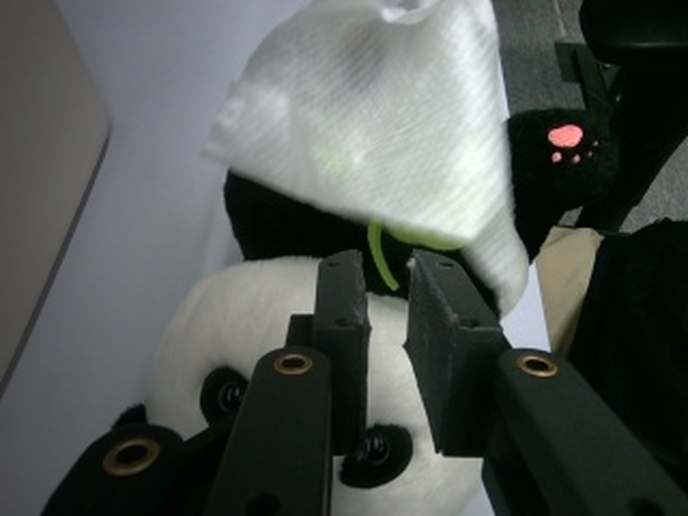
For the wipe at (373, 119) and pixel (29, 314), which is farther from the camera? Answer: Pixel (29, 314)
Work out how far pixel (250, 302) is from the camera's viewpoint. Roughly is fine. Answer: 6 inches
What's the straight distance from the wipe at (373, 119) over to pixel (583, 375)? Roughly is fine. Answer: 13 inches
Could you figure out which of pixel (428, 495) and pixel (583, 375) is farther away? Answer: Pixel (583, 375)
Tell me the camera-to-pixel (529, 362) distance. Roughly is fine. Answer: 3 inches
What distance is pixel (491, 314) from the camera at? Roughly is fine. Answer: 3 inches
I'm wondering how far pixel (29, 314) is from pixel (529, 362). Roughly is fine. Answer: 11 inches
